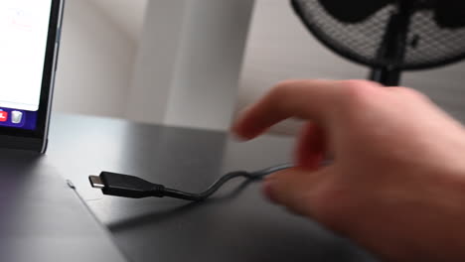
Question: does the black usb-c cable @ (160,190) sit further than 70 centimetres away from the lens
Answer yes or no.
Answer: No

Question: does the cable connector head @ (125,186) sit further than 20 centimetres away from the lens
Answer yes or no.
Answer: Yes

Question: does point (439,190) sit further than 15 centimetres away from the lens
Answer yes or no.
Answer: Yes

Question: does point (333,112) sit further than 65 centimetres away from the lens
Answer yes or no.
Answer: No

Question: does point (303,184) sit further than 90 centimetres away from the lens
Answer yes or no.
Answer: No

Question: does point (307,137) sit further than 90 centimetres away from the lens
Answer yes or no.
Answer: No

